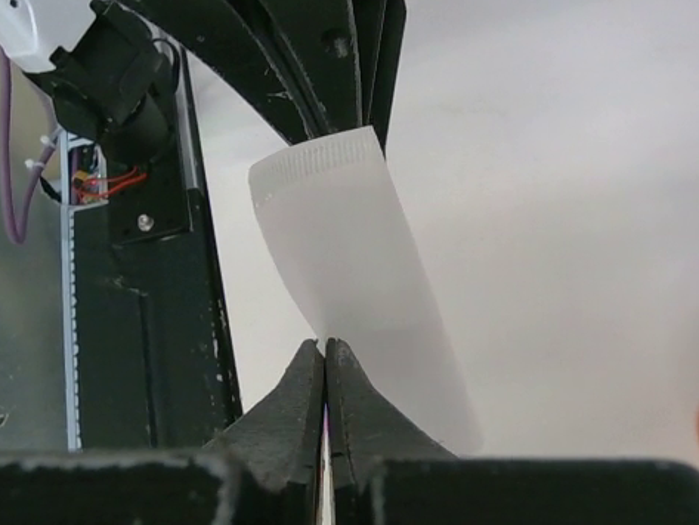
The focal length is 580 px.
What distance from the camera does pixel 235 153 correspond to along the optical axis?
0.531 metres

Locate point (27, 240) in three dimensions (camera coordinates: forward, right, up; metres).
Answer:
(0.515, -0.294, 0.020)

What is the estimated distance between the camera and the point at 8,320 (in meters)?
0.486

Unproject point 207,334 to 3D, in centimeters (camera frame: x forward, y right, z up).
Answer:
(46.3, -11.5, -5.9)

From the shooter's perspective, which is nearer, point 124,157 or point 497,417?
point 497,417

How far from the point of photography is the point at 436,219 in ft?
1.589

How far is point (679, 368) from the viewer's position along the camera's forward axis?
420 mm

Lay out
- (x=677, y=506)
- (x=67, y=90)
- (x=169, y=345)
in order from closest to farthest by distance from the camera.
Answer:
(x=677, y=506)
(x=67, y=90)
(x=169, y=345)

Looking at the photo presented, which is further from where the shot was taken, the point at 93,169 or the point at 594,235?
the point at 93,169

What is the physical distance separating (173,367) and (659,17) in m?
0.530

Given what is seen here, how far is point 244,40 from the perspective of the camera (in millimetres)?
147

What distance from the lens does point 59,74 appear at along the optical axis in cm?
39.5

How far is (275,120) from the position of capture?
172 millimetres

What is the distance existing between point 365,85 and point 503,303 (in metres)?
0.300

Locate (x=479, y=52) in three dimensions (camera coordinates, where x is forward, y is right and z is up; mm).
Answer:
(545, 120, 194)

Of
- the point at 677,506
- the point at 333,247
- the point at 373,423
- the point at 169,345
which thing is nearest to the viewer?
the point at 677,506

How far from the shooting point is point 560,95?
51.8 centimetres

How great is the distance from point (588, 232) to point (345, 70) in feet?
1.198

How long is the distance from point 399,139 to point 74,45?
26.7cm

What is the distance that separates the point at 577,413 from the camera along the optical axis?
0.415 m

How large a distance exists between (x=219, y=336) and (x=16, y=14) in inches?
10.42

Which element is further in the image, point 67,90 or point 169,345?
point 169,345
